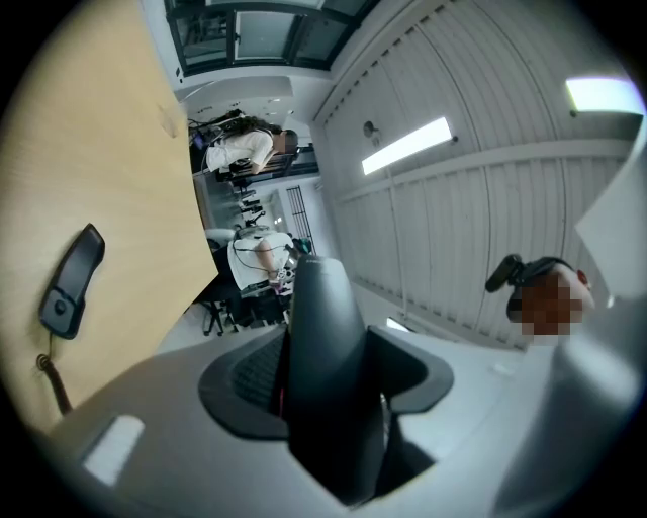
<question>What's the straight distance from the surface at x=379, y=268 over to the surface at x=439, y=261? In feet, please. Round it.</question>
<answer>Around 4 ft.</answer>
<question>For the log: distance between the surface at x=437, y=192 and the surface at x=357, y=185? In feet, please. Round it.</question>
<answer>I get 5 ft.</answer>
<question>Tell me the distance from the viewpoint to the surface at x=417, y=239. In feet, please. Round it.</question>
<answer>That's 6 ft.</answer>
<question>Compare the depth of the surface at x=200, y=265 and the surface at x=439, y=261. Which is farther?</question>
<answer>It's the surface at x=439, y=261.</answer>
